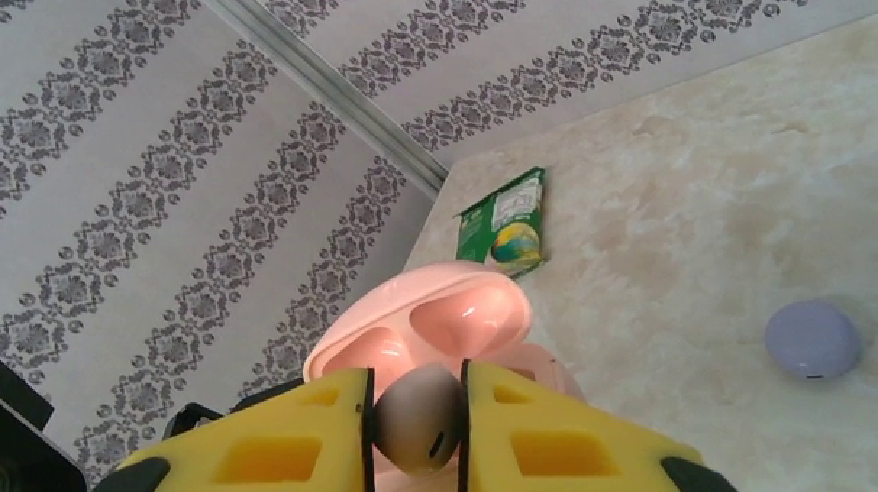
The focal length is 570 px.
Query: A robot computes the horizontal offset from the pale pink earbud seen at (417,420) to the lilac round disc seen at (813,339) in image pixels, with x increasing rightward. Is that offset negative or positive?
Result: positive
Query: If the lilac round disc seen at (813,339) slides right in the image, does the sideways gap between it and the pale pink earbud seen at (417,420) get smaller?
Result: no
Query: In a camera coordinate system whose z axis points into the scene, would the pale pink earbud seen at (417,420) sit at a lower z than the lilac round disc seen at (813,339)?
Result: yes
